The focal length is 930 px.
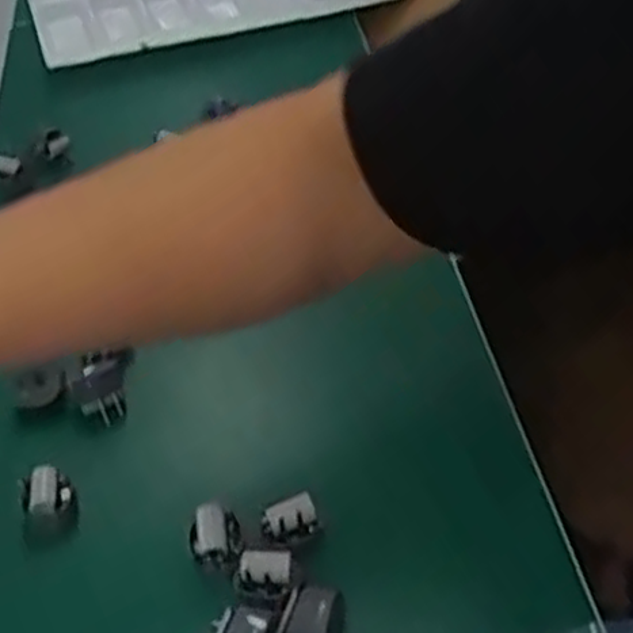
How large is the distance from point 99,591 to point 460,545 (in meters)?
0.228

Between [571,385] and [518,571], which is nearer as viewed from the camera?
[518,571]

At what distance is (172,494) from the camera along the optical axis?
0.526 m

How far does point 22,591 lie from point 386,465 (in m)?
0.226

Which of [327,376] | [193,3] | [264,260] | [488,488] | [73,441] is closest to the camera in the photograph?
[264,260]

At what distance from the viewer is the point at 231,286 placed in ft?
1.274

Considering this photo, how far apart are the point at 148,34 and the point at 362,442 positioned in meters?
0.381

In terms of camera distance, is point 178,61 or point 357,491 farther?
point 178,61

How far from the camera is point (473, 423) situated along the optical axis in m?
0.602

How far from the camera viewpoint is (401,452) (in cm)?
59.0

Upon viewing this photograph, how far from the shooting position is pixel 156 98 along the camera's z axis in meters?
0.722

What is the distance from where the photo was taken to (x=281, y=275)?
1.303ft

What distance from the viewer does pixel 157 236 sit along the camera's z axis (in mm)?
365

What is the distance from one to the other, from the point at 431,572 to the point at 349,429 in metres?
0.112

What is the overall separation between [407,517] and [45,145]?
34.5cm

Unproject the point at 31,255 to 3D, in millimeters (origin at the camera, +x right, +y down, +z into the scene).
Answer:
(-106, -23, 342)

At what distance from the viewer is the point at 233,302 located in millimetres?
392

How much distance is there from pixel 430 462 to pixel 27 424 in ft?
0.839

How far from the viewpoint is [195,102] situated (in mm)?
741

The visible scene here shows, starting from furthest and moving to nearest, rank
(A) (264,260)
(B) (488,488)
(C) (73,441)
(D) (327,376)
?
(B) (488,488), (D) (327,376), (C) (73,441), (A) (264,260)

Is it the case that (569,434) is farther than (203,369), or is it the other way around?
(569,434)

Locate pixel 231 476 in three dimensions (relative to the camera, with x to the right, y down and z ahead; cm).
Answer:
(-4.9, 9.2, 54.1)

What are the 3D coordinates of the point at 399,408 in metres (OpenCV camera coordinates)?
(0.051, 0.057, 0.583)
